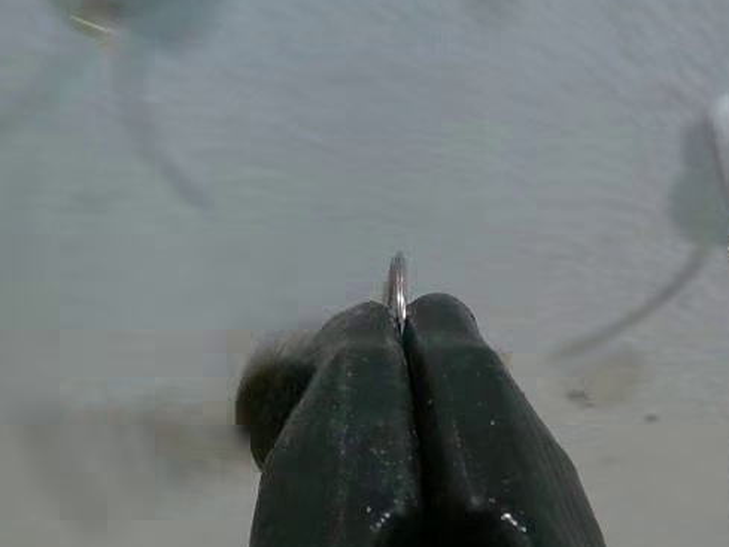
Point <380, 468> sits 59 millimeters from the camera.
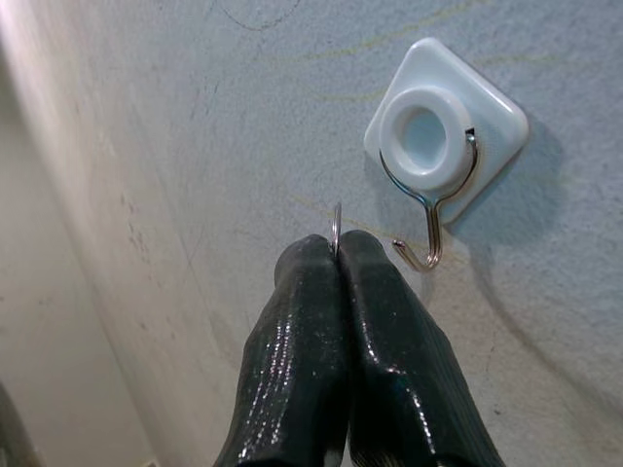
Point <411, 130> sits 114 millimeters from the camera.
